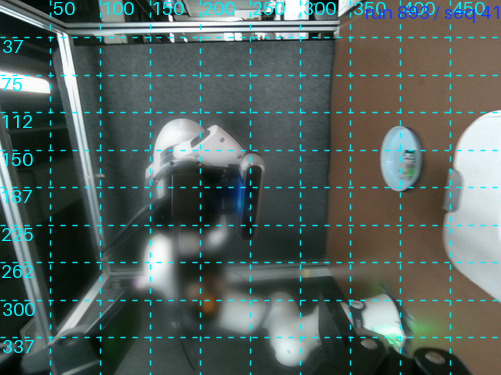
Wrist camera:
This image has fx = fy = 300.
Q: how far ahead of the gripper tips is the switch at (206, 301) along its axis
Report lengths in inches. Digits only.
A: 3.4
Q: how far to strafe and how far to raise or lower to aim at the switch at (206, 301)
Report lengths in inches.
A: 1.1 left, 1.8 down
